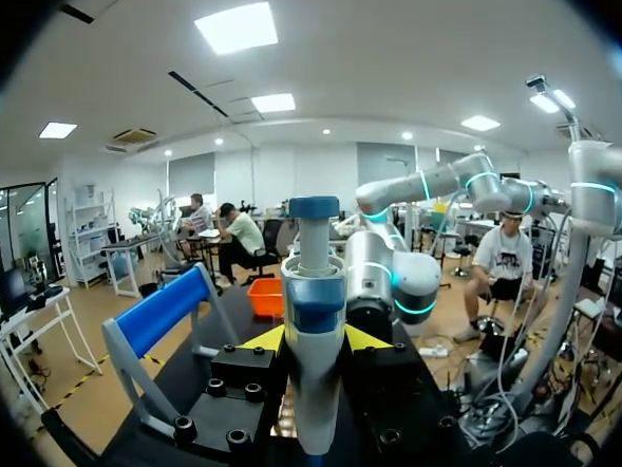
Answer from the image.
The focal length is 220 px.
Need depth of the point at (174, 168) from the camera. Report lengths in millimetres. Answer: approx. 5443 mm
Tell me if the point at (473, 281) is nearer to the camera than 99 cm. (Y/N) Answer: N
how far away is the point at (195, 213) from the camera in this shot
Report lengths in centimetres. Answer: approx. 278.0 cm
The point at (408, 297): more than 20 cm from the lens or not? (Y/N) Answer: Y
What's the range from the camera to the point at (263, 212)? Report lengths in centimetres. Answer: approx. 548.5 cm
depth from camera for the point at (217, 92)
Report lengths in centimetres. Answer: approx. 230.3 cm
